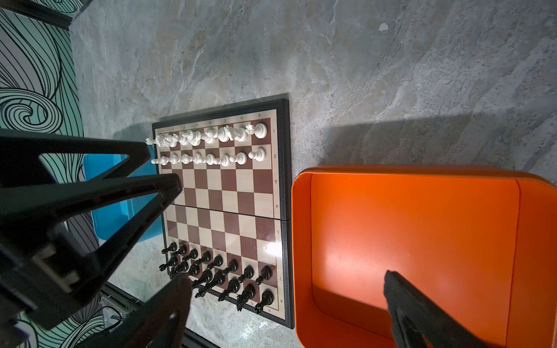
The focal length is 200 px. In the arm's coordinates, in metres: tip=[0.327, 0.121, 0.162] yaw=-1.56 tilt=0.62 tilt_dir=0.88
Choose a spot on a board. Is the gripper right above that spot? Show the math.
Board: at (227, 216)
Spot straight below the gripper: (347, 207)
Error right in the image ≈ -0.178 m
Error up in the image ≈ -0.033 m
Image right, in the arm's axes = (cos(yaw), sin(yaw)) = (cos(-1.56), sin(-1.56)) = (0.011, -1.000)
Image up, in the arm's axes = (-sin(yaw), cos(yaw)) = (1.000, 0.011)
Move = error right × image right + error up × image up = -0.178 × (0.011, -1.000) + (-0.033) × (1.000, 0.011) = (-0.035, 0.178) m
Target = tip + move = (0.327, 0.121) + (-0.035, 0.178) = (0.292, 0.299) m
Length of the move = √((-0.035)² + 0.178²) = 0.181 m
Lined up (within 0.02 m)? 0.181 ≥ 0.02, so no
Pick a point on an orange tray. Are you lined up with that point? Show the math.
Orange tray: at (455, 226)
Spot straight below the gripper: (347, 207)
Error right in the image ≈ 0.098 m
Error up in the image ≈ -0.005 m
Image right, in the arm's axes = (cos(yaw), sin(yaw)) = (cos(-1.56), sin(-1.56)) = (0.011, -1.000)
Image up, in the arm's axes = (-sin(yaw), cos(yaw)) = (1.000, 0.011)
Move = error right × image right + error up × image up = 0.098 × (0.011, -1.000) + (-0.005) × (1.000, 0.011) = (-0.004, -0.098) m
Target = tip + move = (0.327, 0.121) + (-0.004, -0.098) = (0.323, 0.023) m
Length of the move = √((-0.004)² + (-0.098)²) = 0.098 m
Lined up (within 0.02 m)? 0.098 ≥ 0.02, so no
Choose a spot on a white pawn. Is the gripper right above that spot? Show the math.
White pawn: at (258, 155)
Spot straight below the gripper: (347, 207)
Error right in the image ≈ -0.112 m
Error up in the image ≈ 0.056 m
Image right, in the arm's axes = (cos(yaw), sin(yaw)) = (cos(-1.56), sin(-1.56)) = (0.011, -1.000)
Image up, in the arm's axes = (-sin(yaw), cos(yaw)) = (1.000, 0.011)
Move = error right × image right + error up × image up = -0.112 × (0.011, -1.000) + 0.056 × (1.000, 0.011) = (0.055, 0.113) m
Target = tip + move = (0.327, 0.121) + (0.055, 0.113) = (0.382, 0.234) m
Length of the move = √(0.055² + 0.113²) = 0.126 m
Lined up (within 0.02 m)? 0.126 ≥ 0.02, so no
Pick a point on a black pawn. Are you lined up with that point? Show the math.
Black pawn: at (267, 297)
Spot straight below the gripper: (347, 207)
Error right in the image ≈ -0.101 m
Error up in the image ≈ -0.129 m
Image right, in the arm's axes = (cos(yaw), sin(yaw)) = (cos(-1.56), sin(-1.56)) = (0.011, -1.000)
Image up, in the arm's axes = (-sin(yaw), cos(yaw)) = (1.000, 0.011)
Move = error right × image right + error up × image up = -0.101 × (0.011, -1.000) + (-0.129) × (1.000, 0.011) = (-0.130, 0.100) m
Target = tip + move = (0.327, 0.121) + (-0.130, 0.100) = (0.197, 0.221) m
Length of the move = √((-0.130)² + 0.100²) = 0.164 m
Lined up (within 0.02 m)? 0.164 ≥ 0.02, so no
